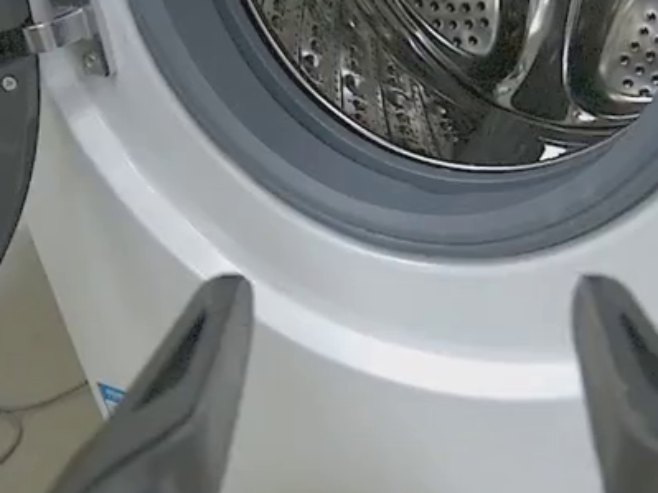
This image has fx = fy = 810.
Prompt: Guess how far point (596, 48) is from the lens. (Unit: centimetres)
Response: I'd estimate 70.4cm.

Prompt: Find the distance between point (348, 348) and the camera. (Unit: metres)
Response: Close to 0.497m.

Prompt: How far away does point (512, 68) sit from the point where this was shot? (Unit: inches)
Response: It's about 29.9in away.

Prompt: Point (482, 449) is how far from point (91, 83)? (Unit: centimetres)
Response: They're about 32.5cm apart.

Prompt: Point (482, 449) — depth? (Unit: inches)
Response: Its depth is about 18.6in.

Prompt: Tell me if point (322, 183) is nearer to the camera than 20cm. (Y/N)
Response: N

